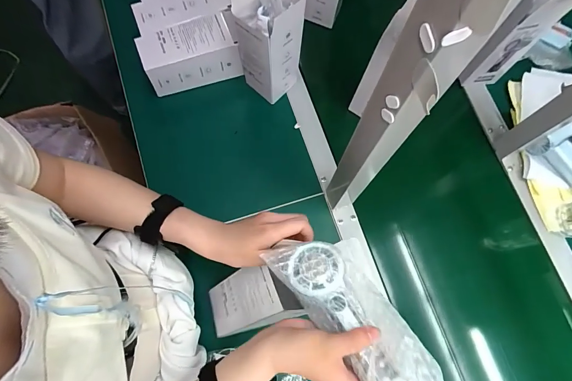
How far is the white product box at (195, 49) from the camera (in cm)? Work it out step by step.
Edges: (143, 68), (237, 43)
Real size ≈ 18.0 cm
Size in pixels = √((237 − 143)² + (68 − 43)²) = 97 px
Focal length ≈ 320 px
Distance from the camera = focal length × real size ÷ size in pixels = 320 × 18.0 ÷ 97 = 59.4 cm
